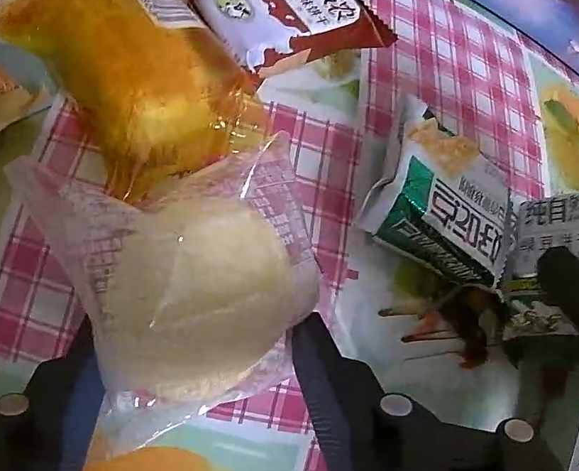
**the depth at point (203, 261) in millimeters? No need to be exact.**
Around 102 mm.

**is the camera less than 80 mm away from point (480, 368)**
No

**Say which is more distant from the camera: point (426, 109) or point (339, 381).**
That's point (426, 109).

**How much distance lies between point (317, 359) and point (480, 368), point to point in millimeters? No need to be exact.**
About 120 mm.

